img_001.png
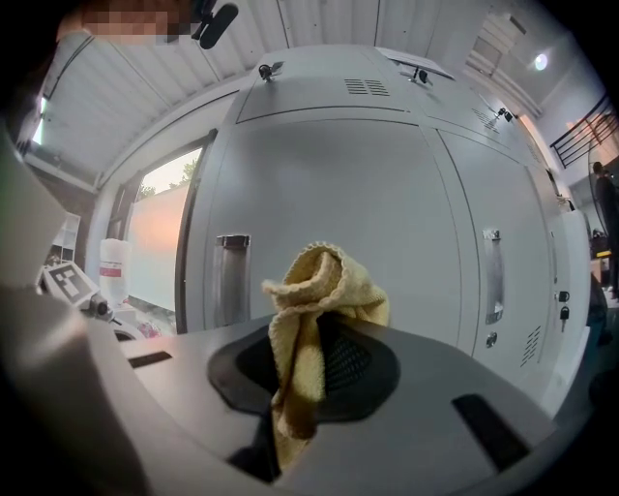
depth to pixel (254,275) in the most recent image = 128 millimetres.
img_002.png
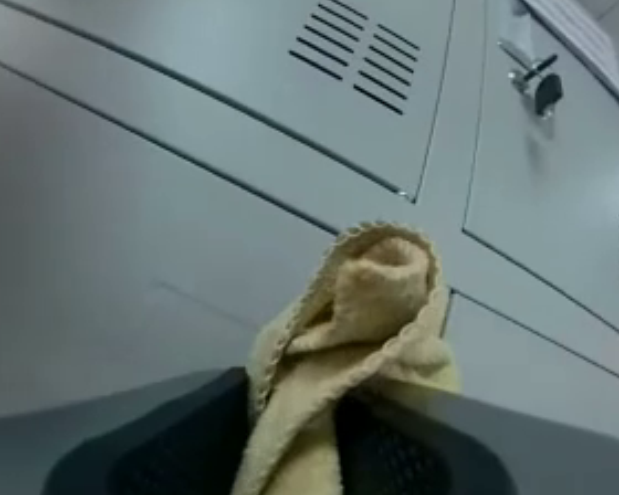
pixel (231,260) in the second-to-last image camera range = 133 millimetres.
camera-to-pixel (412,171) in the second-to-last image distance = 128 millimetres.
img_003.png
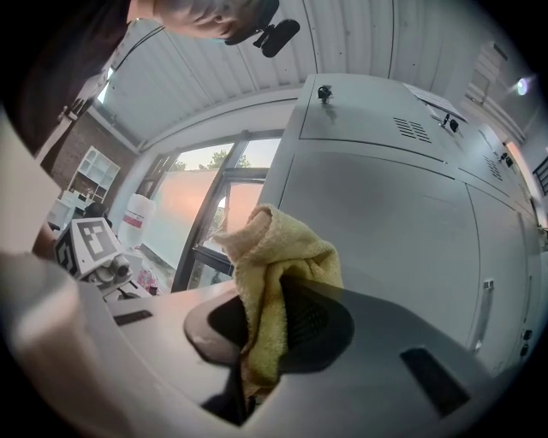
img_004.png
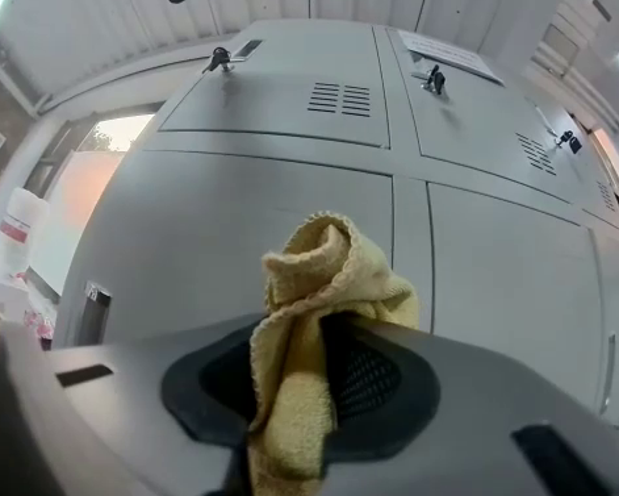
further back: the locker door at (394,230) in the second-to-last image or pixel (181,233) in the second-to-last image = Pixel (181,233) in the second-to-last image.
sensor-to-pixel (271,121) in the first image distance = 163 millimetres.
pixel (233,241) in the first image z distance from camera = 136 millimetres.
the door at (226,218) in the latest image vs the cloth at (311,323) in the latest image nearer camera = The cloth.
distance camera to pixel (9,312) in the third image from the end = 91 millimetres.
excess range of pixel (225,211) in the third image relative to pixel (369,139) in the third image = 1139 millimetres.
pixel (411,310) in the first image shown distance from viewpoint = 107 millimetres.
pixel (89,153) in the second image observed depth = 109 millimetres.
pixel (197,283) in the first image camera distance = 134 millimetres.
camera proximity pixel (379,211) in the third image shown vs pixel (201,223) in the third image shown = Pixel (379,211) in the third image shown.
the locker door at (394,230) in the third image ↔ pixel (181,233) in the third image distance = 1659 millimetres.
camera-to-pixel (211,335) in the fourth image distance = 119 millimetres.
